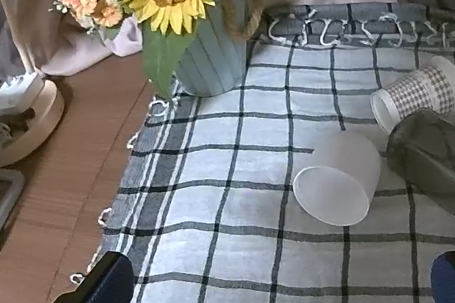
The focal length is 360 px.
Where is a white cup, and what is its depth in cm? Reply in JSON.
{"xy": [337, 180], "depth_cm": 29.6}
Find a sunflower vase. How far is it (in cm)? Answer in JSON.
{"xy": [212, 65], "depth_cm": 44.3}
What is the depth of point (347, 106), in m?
0.443
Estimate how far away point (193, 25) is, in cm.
31.8
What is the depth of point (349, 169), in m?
0.292
